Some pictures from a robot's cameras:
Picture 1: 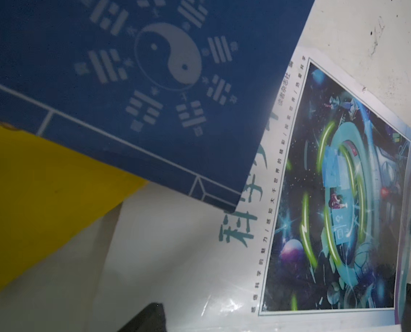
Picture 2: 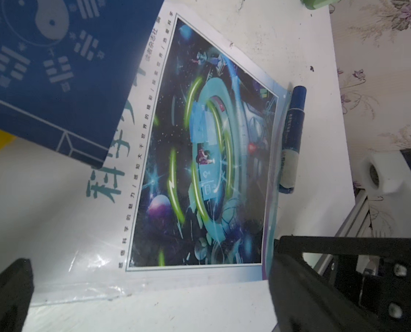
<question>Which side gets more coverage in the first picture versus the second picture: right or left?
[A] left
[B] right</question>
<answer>A</answer>
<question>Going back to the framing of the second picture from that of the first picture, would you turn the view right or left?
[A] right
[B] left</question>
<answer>A</answer>
